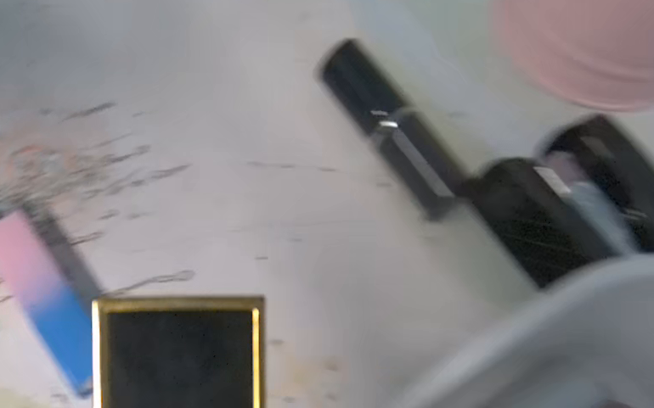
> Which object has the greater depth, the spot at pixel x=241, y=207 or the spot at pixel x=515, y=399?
The spot at pixel x=241, y=207.
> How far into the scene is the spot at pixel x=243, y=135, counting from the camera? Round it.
Approx. 26 cm.
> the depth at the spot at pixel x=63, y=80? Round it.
Approx. 25 cm.
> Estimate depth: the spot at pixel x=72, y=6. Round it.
Approx. 27 cm.
